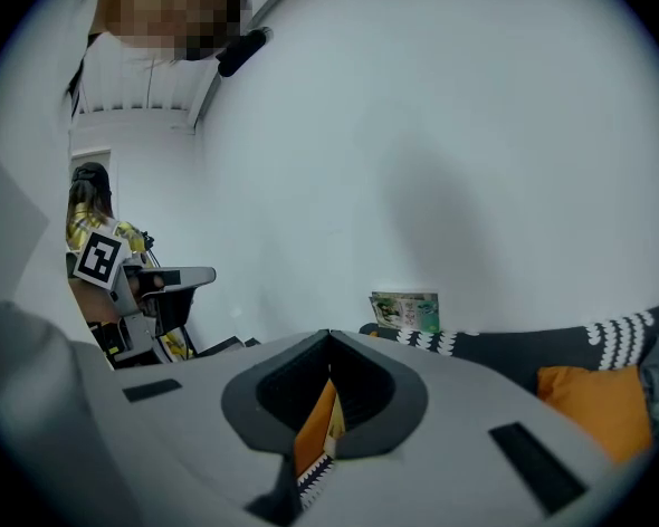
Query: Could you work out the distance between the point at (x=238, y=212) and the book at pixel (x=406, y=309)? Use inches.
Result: 46.3 inches
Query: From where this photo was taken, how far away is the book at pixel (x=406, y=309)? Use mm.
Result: 489 millimeters
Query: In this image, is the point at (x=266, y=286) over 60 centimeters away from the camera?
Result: yes
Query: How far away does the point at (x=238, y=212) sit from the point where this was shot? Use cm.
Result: 108.3 centimeters
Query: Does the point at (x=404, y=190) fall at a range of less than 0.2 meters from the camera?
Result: no
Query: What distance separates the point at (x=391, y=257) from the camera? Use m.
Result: 0.507 meters
